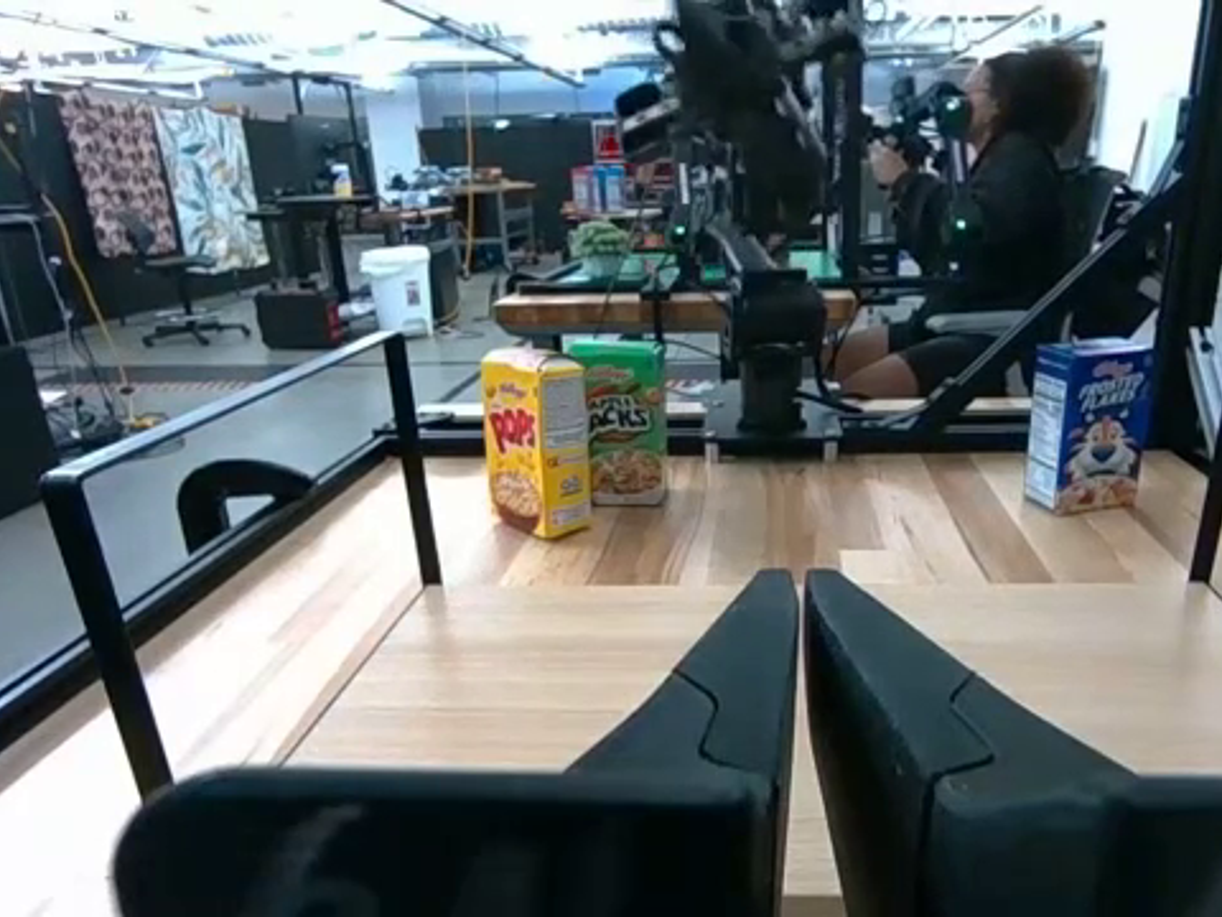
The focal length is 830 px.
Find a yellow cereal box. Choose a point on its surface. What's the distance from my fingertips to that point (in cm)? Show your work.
Where the fingertips would meet: at (807, 611), depth ≈ 11.0 cm
Yellow cereal box: at (535, 419), depth ≈ 57.9 cm
Ahead = object depth − fingertip depth = 57.9 − 11.0 = 46.9 cm
Right of the fingertips ≈ -14.7 cm
Down from the fingertips ≈ -5.2 cm
Total distance = √(ahead² + right² + down²) = √(46.9² + (-14.7)² + (-5.2)²) = 49.4 cm
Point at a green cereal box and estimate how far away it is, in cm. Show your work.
Pixel: (619, 365)
Opposite edges: (617, 342), (617, 503)
Apparent size = 503 − 342 = 161 px
True size ≈ 12.8 cm
Distance = focal length × true size / apparent size = 830 × 12.8 / 161 = 66.0 cm
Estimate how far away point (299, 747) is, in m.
0.388
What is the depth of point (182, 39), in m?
3.927
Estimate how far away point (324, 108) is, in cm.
438.2
